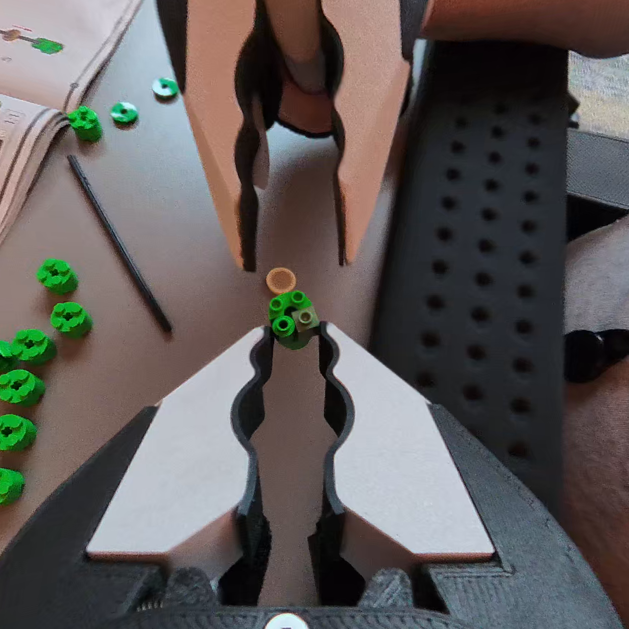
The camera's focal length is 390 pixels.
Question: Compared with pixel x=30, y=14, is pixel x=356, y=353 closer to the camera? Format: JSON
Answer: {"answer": true}

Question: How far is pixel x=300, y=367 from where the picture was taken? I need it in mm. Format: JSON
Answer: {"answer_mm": 206}

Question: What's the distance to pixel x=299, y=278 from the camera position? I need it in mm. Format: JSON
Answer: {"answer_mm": 229}

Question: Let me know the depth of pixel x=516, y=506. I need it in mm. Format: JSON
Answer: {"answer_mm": 68}

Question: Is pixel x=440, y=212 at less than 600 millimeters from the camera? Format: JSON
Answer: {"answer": true}

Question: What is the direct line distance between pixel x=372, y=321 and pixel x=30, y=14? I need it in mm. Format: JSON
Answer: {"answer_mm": 310}

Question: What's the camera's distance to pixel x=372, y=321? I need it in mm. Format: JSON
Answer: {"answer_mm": 223}

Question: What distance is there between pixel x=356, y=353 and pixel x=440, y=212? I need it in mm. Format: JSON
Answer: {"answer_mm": 147}

